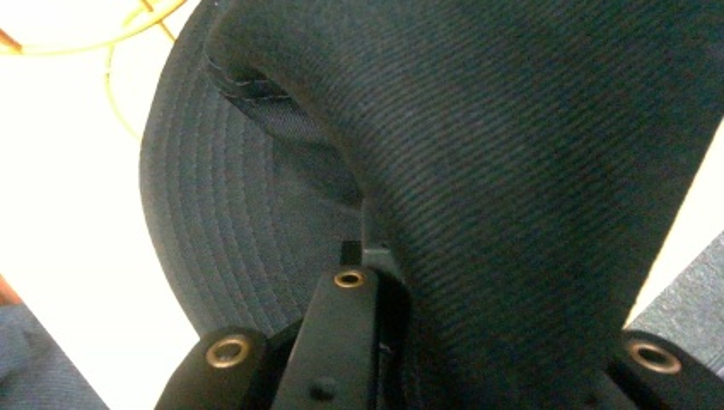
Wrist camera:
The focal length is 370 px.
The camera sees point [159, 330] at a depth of 305 mm.
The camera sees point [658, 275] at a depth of 355 mm.
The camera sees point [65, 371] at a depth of 344 mm.
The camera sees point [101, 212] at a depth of 310 mm.
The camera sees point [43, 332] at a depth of 337 mm.
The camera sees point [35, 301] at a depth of 299 mm.
